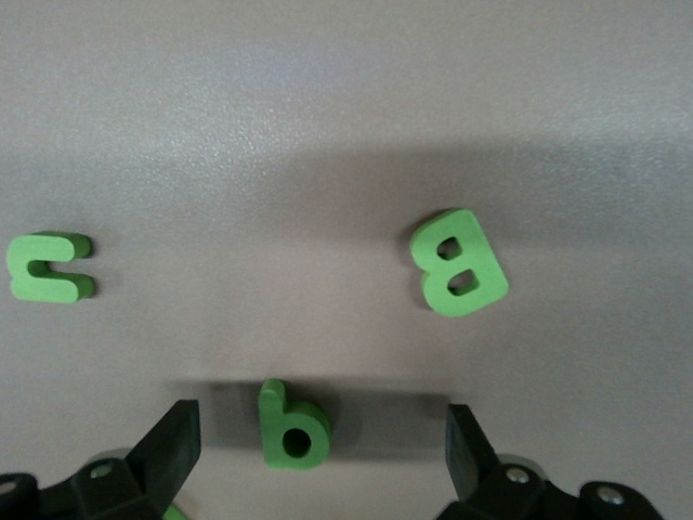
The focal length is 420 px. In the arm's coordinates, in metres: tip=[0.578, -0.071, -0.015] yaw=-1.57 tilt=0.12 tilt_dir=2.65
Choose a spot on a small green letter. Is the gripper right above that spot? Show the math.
Small green letter: at (295, 428)
Spot straight below the gripper: (323, 423)
Error right in the picture ≈ -0.009 m
Error up in the picture ≈ 0.004 m
Picture right, in the arm's axes = (cos(yaw), sin(yaw)) = (cos(-1.57), sin(-1.57)) = (0.001, -1.000)
Picture up, in the arm's axes = (-sin(yaw), cos(yaw)) = (1.000, 0.001)
Move = error right × picture right + error up × picture up = -0.009 × (0.001, -1.000) + 0.004 × (1.000, 0.001) = (0.004, 0.009) m
New position = tip + move = (0.578, -0.071) + (0.004, 0.009) = (0.582, -0.062) m
Length of the move = √(0.004² + 0.009²) = 0.010 m
Lined up (within 0.02 m)? 0.010 < 0.02, so yes
